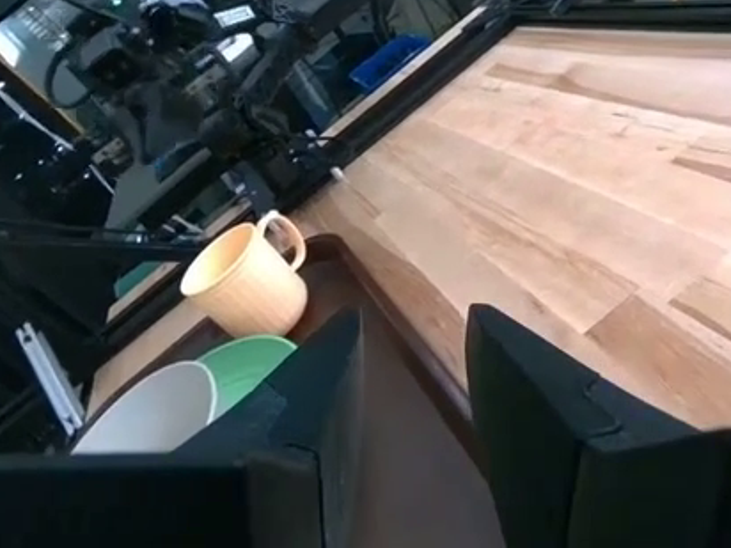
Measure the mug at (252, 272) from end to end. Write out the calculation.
Actual size ≈ 11.4 cm
Endpoints: (218, 238), (298, 318)
Size in the image = √((298 - 218)² + (318 - 238)²) = 113 px
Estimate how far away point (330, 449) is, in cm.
6.6
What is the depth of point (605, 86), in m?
0.526
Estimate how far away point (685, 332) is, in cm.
29.9
